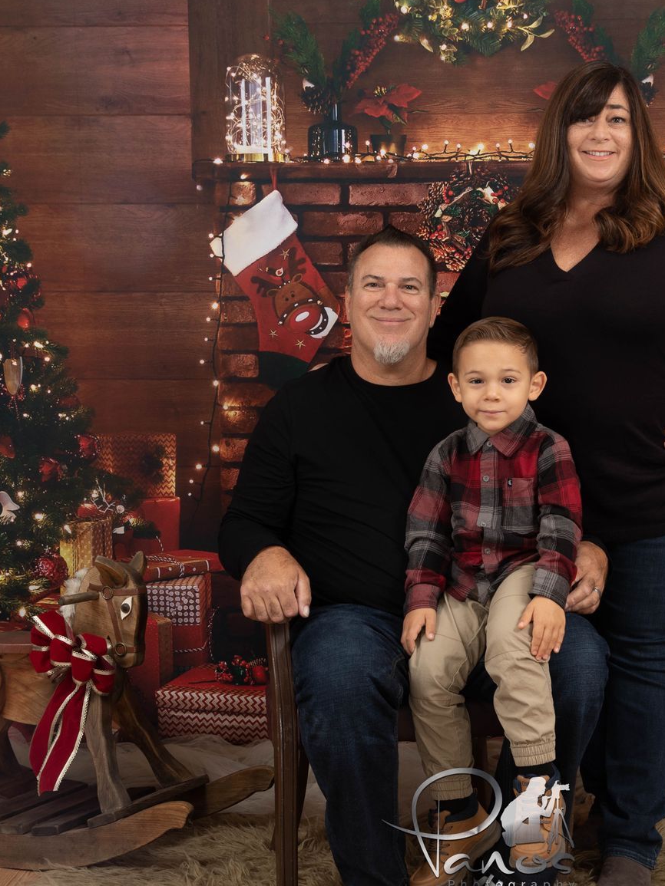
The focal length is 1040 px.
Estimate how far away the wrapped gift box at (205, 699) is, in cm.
304.3
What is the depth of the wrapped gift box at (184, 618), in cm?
311.9
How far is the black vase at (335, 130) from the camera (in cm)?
305.7
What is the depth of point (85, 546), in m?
3.072
